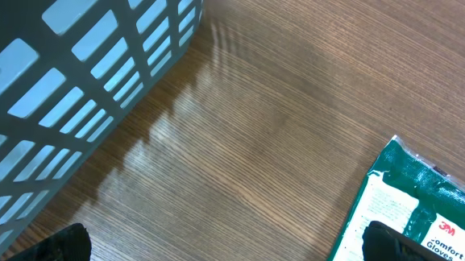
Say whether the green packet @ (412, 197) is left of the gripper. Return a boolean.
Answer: False
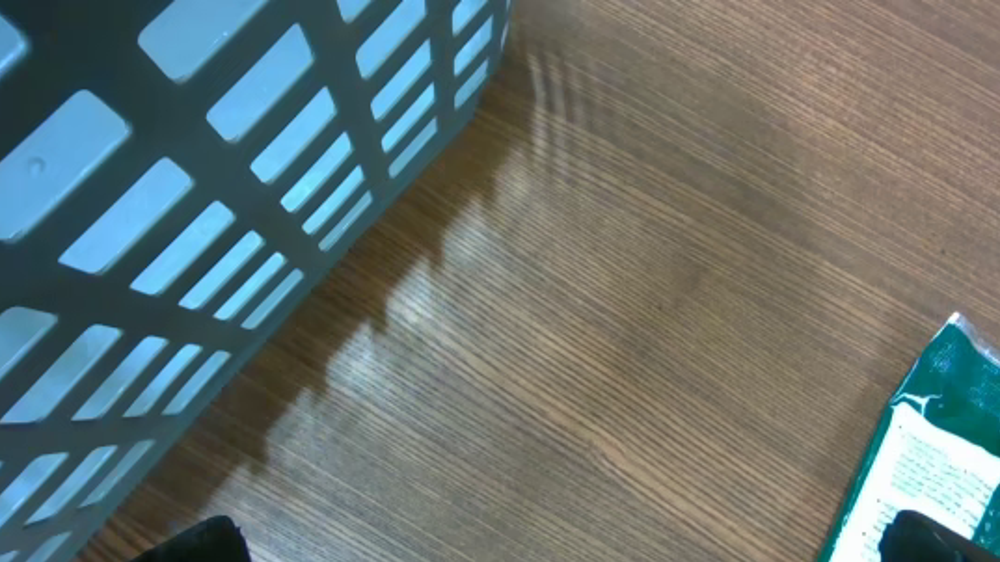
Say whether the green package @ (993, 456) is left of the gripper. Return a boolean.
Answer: False
